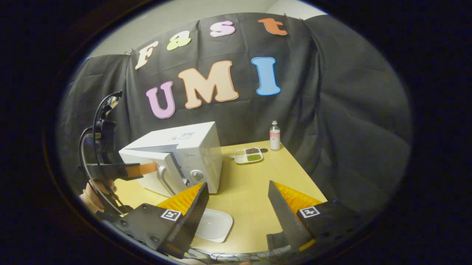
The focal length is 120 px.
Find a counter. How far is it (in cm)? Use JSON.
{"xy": [254, 176], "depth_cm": 47.8}
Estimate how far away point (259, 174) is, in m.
0.491
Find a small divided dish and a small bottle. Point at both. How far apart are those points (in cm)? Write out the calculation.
Small divided dish: pixel (249, 155), depth ≈ 64.7 cm
Small bottle: pixel (275, 135), depth ≈ 62.0 cm
Gap across the image ≈ 18.8 cm
Depth gap = 64.7 - 62.0 = 2.7 cm
Total distance = √(gap across the image² + depth gap²) = √(18.8² + 2.7²) = 19.0 cm
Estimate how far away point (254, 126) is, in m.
0.760
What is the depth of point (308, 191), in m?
0.325
